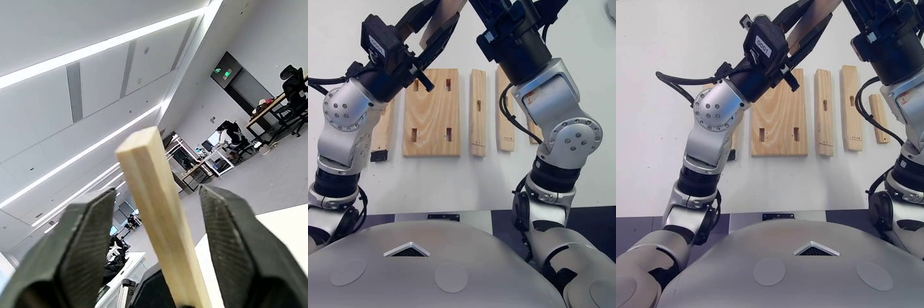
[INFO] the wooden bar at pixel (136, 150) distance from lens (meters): 0.080
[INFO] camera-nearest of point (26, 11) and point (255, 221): point (255, 221)
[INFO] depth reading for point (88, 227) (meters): 0.068
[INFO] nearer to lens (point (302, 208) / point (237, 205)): point (237, 205)
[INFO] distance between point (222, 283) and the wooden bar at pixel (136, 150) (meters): 0.062
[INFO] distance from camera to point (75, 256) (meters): 0.059
